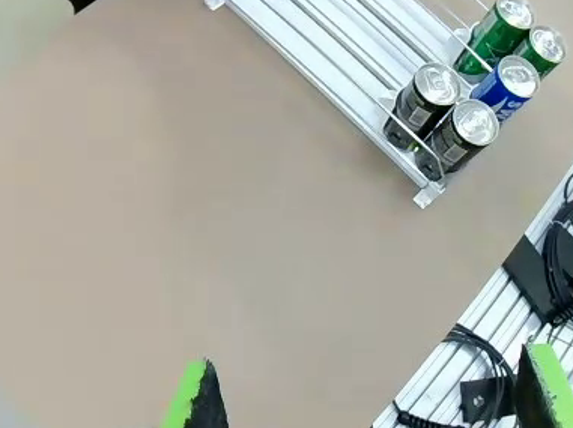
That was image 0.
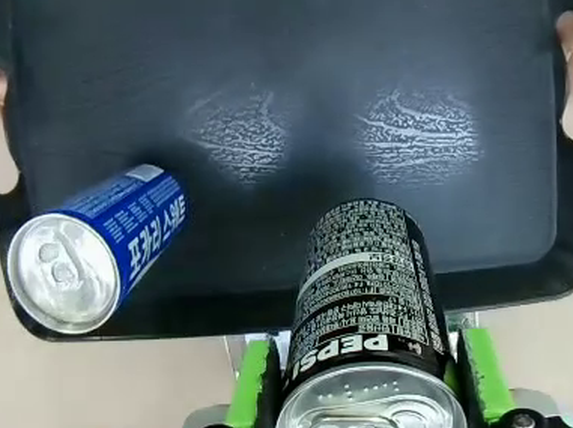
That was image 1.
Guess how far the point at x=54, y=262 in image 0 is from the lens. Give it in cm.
54.6 cm
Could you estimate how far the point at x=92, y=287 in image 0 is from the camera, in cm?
54.5 cm
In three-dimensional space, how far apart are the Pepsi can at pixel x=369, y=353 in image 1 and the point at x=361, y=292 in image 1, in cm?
2.9 cm
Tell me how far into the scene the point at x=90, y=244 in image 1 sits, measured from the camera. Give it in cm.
24.2 cm
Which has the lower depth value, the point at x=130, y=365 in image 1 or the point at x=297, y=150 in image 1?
the point at x=297, y=150 in image 1
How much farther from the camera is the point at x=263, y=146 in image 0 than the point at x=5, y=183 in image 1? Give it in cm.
27.5 cm
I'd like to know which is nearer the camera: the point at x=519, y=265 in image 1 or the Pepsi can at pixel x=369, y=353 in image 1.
the Pepsi can at pixel x=369, y=353 in image 1
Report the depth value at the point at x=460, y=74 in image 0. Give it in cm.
67.4 cm
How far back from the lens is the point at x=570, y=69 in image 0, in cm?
72.8 cm
